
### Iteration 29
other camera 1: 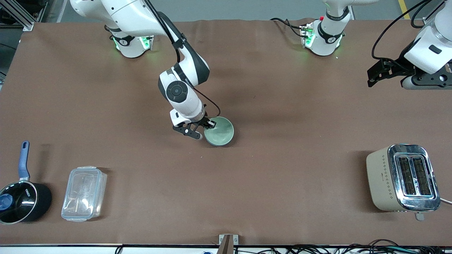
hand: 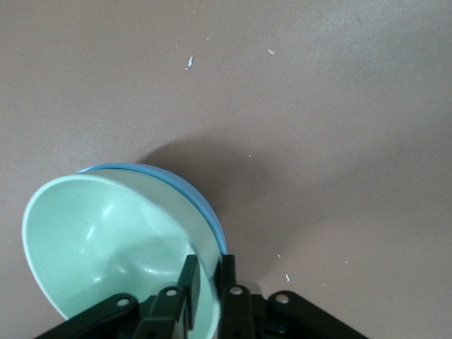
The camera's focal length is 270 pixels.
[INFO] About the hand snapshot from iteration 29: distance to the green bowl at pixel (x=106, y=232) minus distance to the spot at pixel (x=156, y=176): 37 mm
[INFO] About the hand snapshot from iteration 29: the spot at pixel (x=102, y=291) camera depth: 195 mm

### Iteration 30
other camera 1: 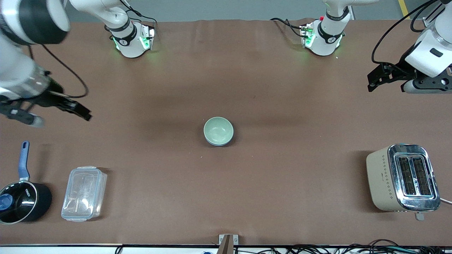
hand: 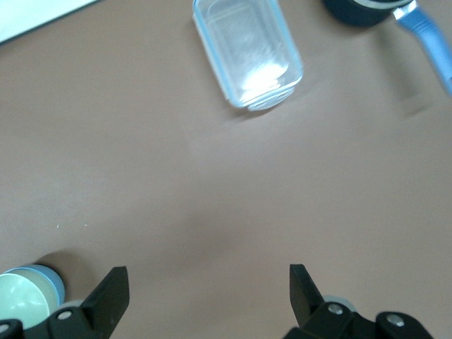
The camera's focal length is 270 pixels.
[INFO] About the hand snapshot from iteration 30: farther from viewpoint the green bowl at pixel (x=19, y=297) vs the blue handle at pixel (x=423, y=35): The green bowl
